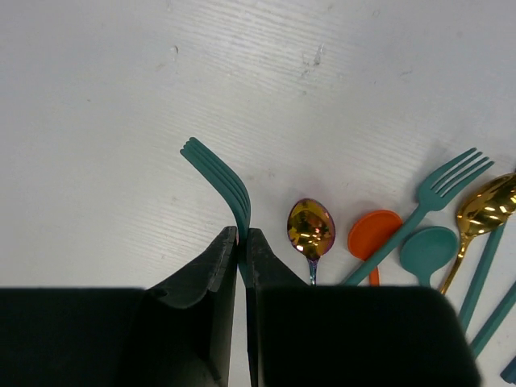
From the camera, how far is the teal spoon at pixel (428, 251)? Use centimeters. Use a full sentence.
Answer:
The camera is separated from the teal spoon at pixel (428, 251) by 22.4 cm.
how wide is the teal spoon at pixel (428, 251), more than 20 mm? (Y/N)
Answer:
Y.
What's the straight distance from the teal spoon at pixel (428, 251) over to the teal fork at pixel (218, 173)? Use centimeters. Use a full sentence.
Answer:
distance from the teal spoon at pixel (428, 251) to the teal fork at pixel (218, 173) is roughly 17.2 cm
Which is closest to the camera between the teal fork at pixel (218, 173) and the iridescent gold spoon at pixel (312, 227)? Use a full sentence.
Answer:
Looking at the teal fork at pixel (218, 173) and the iridescent gold spoon at pixel (312, 227), the camera sits closer to the teal fork.
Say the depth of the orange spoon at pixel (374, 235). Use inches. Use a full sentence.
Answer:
From where the picture was taken, the orange spoon at pixel (374, 235) is about 8.7 in away.
